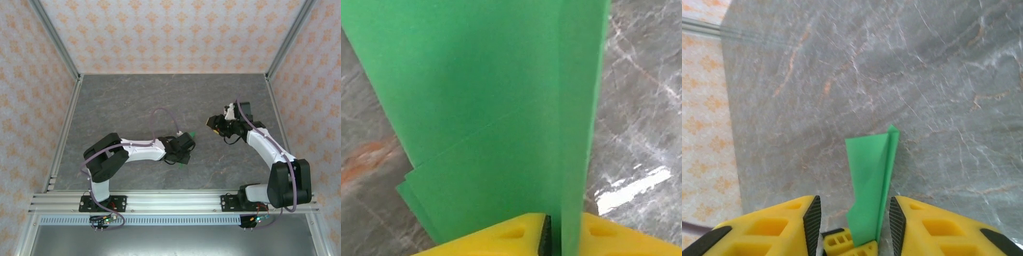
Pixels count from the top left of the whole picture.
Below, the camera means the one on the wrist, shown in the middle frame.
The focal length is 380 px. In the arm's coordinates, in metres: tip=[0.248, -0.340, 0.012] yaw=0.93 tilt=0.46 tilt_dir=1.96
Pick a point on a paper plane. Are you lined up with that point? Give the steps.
Paper plane: pixel (469, 2)
Where the gripper would land: (556, 229)
Error right in the image ≈ -0.020 m
Error up in the image ≈ 0.055 m
Image right, in the arm's axes = (cos(yaw), sin(yaw)) = (cos(0.93), sin(0.93)) = (0.598, 0.802)
Image up, in the arm's axes = (-sin(yaw), cos(yaw)) = (-0.802, 0.598)
Move = error right × image right + error up × image up = -0.020 × (0.598, 0.802) + 0.055 × (-0.802, 0.598) = (-0.056, 0.017) m
New position = tip + move = (0.248, -0.340) + (-0.056, 0.017) = (0.192, -0.323) m
Distance to move = √((-0.056)² + 0.017²) = 0.059 m
Lined up (within 0.02 m)? 0.059 ≥ 0.02, so no
